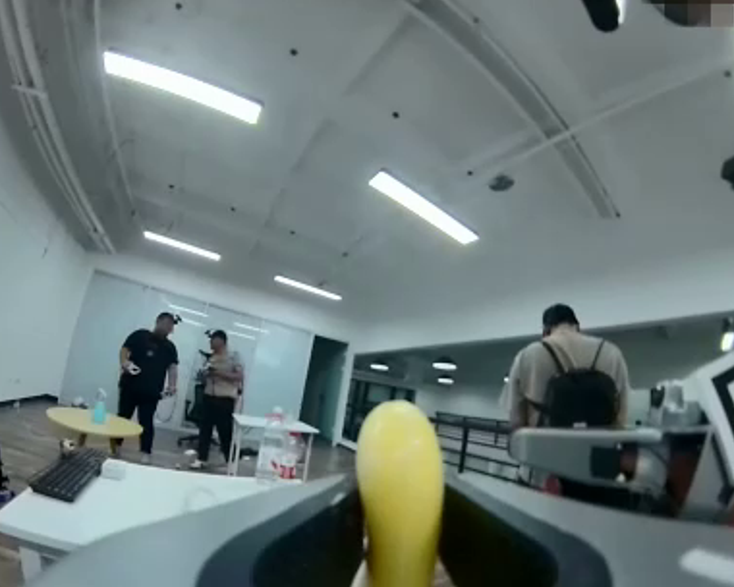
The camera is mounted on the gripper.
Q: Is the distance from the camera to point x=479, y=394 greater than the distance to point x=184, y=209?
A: Yep
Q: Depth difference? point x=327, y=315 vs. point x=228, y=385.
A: 3.1 m
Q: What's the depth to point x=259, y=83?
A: 2.4 m
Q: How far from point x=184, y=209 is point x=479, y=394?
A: 6.1 m
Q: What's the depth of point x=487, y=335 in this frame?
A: 3.6 m
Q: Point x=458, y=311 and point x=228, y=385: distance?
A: 3.3 m
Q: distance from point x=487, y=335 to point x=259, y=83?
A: 3.8 m
